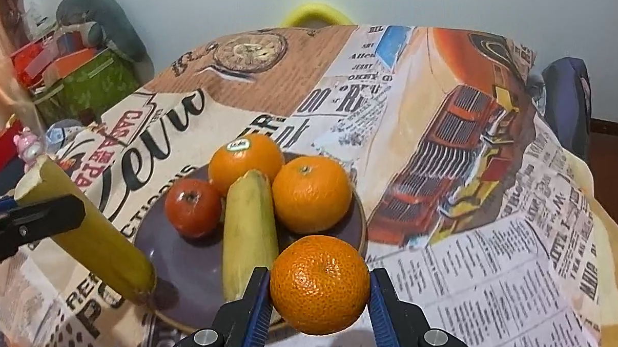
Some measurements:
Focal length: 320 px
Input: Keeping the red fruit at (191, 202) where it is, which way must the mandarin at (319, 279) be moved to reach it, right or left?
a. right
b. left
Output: b. left
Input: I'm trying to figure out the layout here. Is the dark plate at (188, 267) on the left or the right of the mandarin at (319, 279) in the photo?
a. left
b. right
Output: a. left
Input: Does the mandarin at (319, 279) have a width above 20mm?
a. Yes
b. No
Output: a. Yes
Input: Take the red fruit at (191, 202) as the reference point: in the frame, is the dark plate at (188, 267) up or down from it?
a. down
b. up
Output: a. down
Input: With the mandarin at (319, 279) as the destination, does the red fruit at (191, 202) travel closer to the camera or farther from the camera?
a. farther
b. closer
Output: b. closer
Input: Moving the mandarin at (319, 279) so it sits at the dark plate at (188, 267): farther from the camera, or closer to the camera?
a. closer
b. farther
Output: b. farther
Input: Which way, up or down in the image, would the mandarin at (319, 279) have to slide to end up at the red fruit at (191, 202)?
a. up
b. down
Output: a. up
